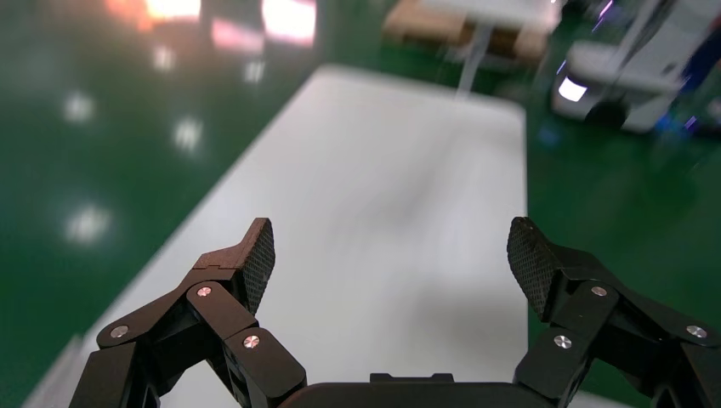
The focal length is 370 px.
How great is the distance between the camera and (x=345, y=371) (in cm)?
41.1

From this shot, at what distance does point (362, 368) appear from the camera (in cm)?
41.6

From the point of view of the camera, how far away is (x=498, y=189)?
64.2 cm
